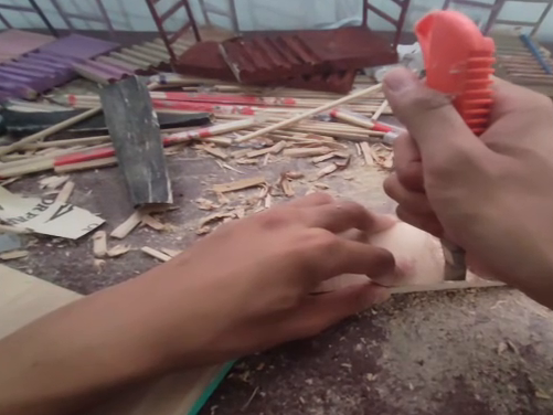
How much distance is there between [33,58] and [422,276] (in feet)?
1.509

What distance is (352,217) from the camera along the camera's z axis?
0.608 ft

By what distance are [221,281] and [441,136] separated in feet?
0.358

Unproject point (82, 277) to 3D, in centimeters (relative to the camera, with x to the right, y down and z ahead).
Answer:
(-11.4, 5.7, 23.6)

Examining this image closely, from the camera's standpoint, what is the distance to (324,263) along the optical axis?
0.139 m

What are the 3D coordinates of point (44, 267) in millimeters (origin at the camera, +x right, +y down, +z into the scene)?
(-138, 50, 243)

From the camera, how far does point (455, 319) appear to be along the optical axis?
0.183 m

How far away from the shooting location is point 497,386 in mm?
153

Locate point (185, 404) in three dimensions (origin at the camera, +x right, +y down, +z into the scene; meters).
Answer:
(-0.041, 0.117, 0.157)

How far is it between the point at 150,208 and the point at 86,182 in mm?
73

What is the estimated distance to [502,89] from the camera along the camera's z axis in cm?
13.5

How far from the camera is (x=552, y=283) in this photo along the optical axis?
0.113 metres

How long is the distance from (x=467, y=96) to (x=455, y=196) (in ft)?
0.170

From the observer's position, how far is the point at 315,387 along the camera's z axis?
166 millimetres

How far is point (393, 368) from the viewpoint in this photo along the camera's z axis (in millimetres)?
168

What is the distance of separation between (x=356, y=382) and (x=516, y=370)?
0.285 feet

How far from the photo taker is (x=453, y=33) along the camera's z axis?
13.3 centimetres
